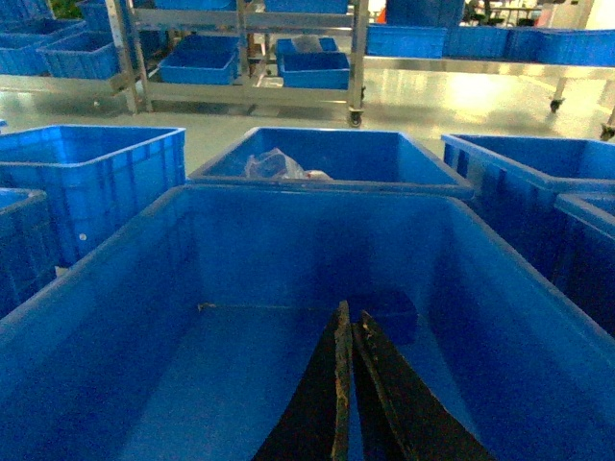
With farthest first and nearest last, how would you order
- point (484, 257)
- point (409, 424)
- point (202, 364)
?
point (202, 364) > point (484, 257) > point (409, 424)

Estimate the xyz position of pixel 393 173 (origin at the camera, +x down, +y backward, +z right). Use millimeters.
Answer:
(-150, -877, 174)

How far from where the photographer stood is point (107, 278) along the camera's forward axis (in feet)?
0.918

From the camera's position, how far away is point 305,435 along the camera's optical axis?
60 millimetres

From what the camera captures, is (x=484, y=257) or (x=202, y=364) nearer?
(x=484, y=257)

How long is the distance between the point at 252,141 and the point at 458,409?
2.027ft

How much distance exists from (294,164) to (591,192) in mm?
449

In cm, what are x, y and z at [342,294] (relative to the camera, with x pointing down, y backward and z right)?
(6.8, -48.4, 3.3)

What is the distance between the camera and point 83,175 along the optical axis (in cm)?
53.4

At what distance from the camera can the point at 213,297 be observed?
0.490 m

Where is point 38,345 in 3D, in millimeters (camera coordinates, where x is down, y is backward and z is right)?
(58, -211, -151)

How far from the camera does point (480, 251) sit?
341 mm

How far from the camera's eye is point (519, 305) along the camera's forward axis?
0.275m

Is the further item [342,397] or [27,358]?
[27,358]

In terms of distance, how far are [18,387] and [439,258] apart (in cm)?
37.9

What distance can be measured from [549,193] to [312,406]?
1.600 feet

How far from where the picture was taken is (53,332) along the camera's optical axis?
0.223 meters

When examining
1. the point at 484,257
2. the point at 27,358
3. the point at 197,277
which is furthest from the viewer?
the point at 197,277

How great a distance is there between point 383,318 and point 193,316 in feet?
0.741

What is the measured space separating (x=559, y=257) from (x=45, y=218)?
57.3 centimetres

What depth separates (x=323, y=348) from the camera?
83 mm

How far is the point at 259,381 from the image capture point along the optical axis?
385 mm
